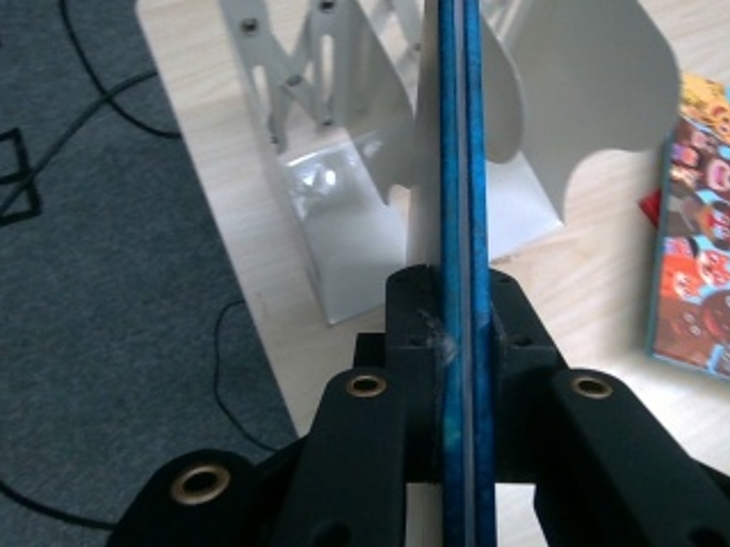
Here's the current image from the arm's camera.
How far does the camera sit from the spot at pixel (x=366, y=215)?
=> 0.393 metres.
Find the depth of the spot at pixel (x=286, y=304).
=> 0.370 metres.
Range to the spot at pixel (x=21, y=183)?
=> 1.058 metres.
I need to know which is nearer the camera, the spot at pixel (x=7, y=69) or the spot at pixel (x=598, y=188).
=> The spot at pixel (x=598, y=188).
